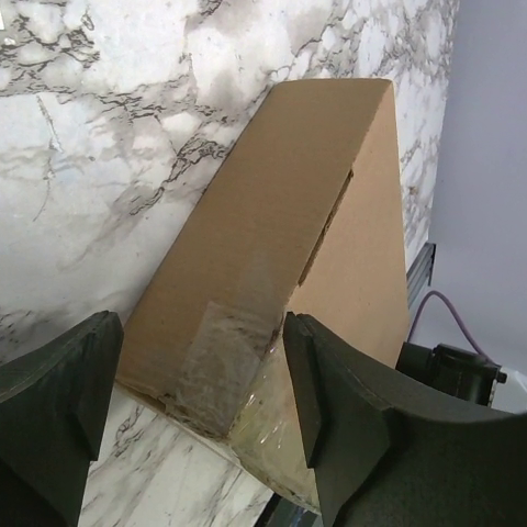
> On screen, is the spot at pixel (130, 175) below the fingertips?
no
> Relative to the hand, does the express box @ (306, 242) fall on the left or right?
right
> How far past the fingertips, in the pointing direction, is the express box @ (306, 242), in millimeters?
35 millimeters
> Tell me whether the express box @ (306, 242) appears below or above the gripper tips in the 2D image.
above
